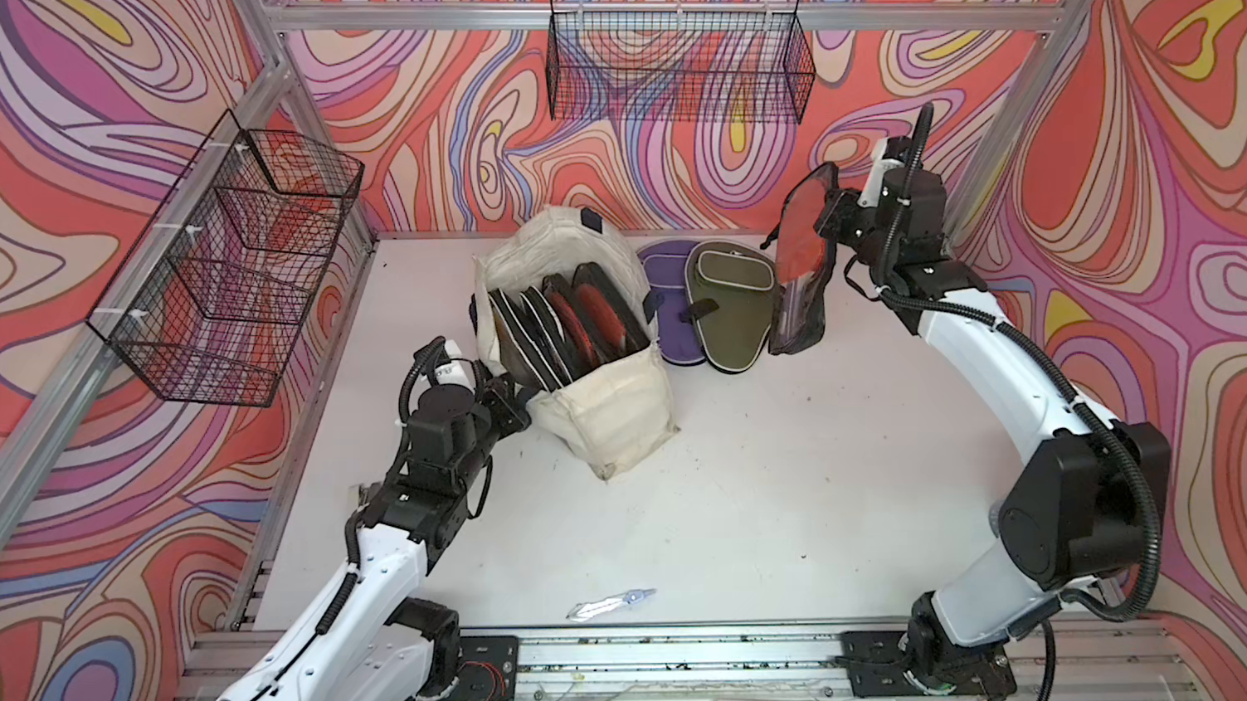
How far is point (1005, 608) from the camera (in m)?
0.561
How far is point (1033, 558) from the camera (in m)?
0.485
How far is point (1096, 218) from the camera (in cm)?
86.6
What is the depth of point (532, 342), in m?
0.863
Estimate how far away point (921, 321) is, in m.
0.612
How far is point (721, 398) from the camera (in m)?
1.002
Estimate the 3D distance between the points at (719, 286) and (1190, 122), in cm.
65.3
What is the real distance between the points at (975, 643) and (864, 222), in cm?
46.4
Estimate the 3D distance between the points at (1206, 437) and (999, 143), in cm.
57.4
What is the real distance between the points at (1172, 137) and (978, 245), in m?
0.438
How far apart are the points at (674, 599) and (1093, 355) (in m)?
0.689
